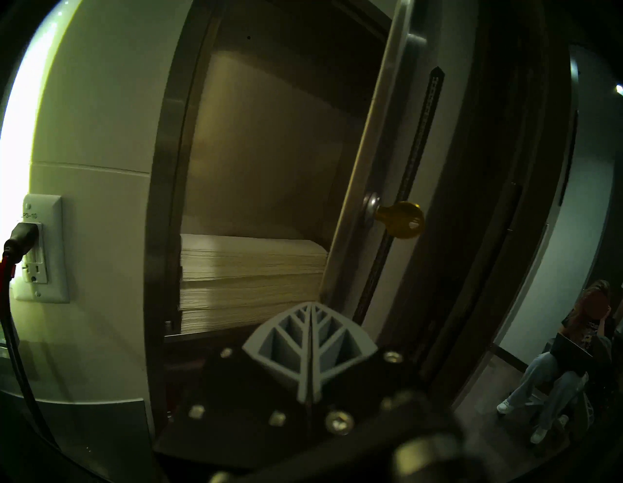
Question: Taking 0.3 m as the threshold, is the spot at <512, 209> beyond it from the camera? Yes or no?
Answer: yes

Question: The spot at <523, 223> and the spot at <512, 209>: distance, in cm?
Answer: about 6.5 cm

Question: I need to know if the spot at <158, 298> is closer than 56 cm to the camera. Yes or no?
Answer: yes

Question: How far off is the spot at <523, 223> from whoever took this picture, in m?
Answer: about 0.332 m

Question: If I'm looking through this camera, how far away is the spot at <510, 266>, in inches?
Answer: about 13.6 in

